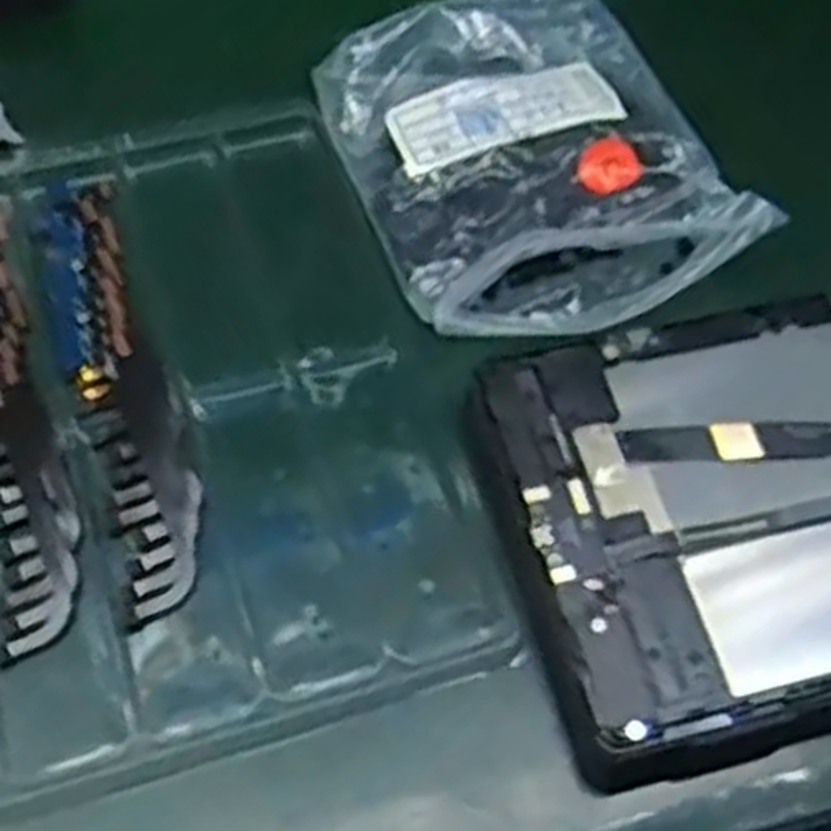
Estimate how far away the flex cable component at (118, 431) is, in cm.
45.8
